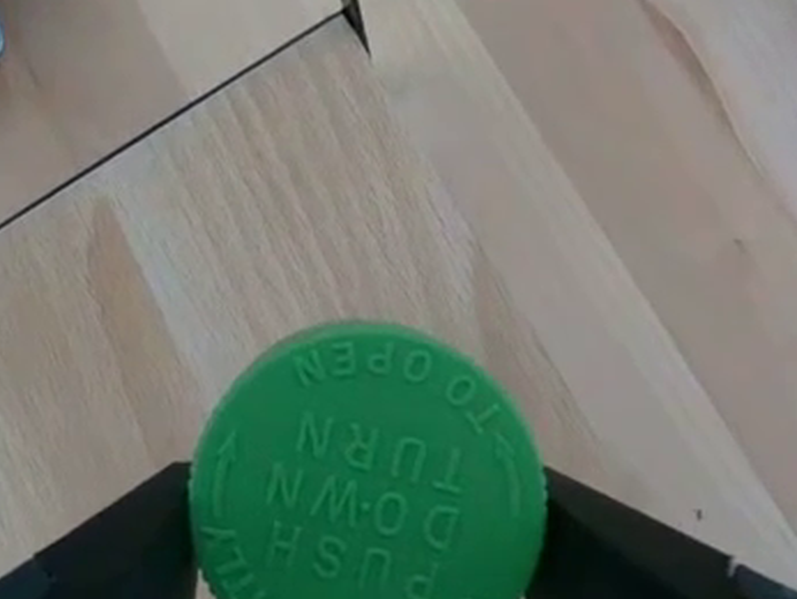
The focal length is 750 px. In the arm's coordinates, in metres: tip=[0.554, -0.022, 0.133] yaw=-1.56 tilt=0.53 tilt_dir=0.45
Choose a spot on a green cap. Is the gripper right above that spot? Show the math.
Green cap: pixel (365, 503)
Going straight down, the gripper lands at: (364, 496)
Gap right in the picture ≈ 0.003 m
Gap up in the picture ≈ 0.000 m
Picture right, in the arm's axes = (cos(yaw), sin(yaw)) = (cos(-1.56), sin(-1.56)) = (0.011, -1.000)
Picture up, in the arm's axes = (-sin(yaw), cos(yaw)) = (1.000, 0.011)
Move = gap right · picture right + gap up · picture up = 0.003 · (0.011, -1.000) + 0.000 · (1.000, 0.011) = (0.000, -0.003) m
Target = tip + move = (0.554, -0.022) + (0.000, -0.003) = (0.554, -0.025) m
Length of the move = √(0.000² + (-0.003)²) = 0.003 m
Lined up (within 0.02 m)? 0.003 < 0.02, so yes
